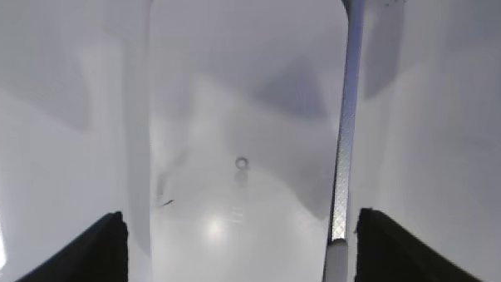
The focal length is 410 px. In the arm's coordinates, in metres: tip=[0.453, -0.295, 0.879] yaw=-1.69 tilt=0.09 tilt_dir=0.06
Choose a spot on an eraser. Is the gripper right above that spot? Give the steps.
Eraser: at (247, 150)
Where the gripper would land: (240, 212)
Offset right in the image ≈ 0.002 m
Offset up in the image ≈ 0.021 m
Image right, in the arm's axes = (cos(yaw), sin(yaw)) = (cos(-1.69), sin(-1.69)) = (-0.119, -0.993)
Image up, in the arm's axes = (-sin(yaw), cos(yaw)) = (0.993, -0.119)
Move = offset right × image right + offset up × image up = 0.002 × (-0.119, -0.993) + 0.021 × (0.993, -0.119) = (0.021, -0.004) m
Goal = tip + move = (0.453, -0.295) + (0.021, -0.004) = (0.474, -0.299) m
Distance to move = √(0.021² + (-0.004)²) = 0.021 m
Lined up (within 0.02 m)? 0.021 ≥ 0.02, so no
